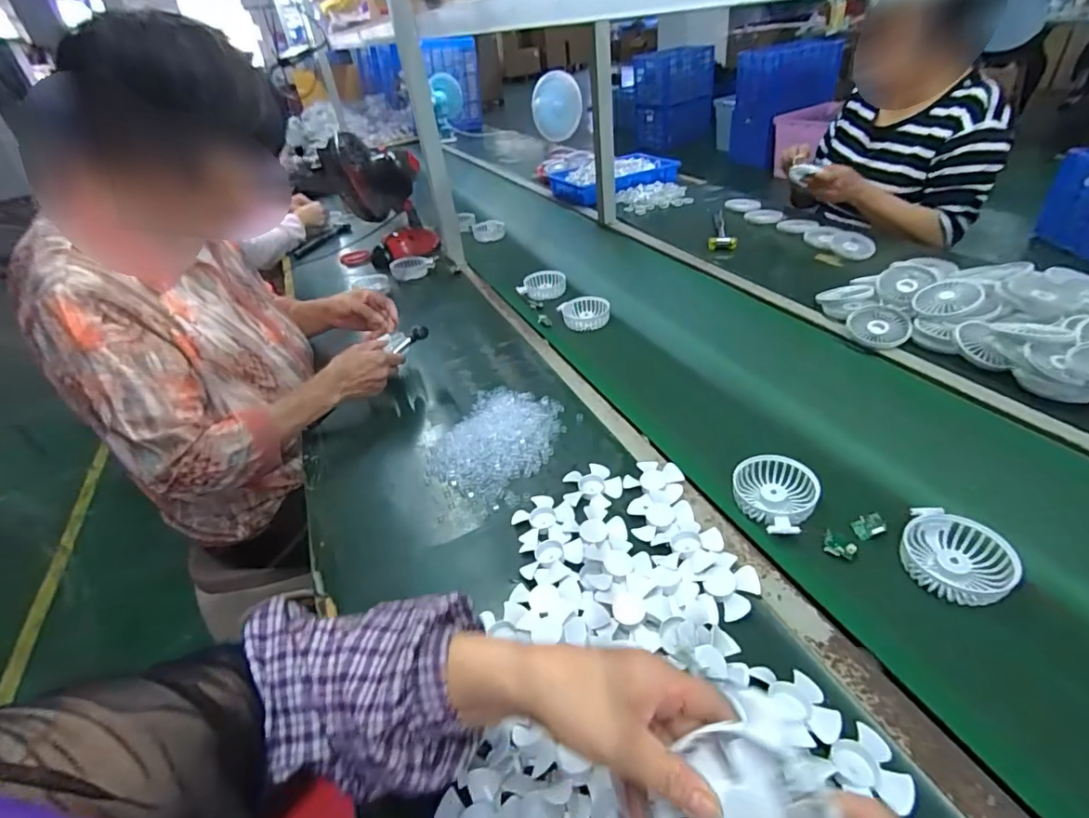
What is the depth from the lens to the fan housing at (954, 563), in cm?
50.2
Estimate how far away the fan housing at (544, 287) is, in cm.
112.0
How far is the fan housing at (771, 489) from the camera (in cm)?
58.6
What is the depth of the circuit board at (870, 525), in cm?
54.8
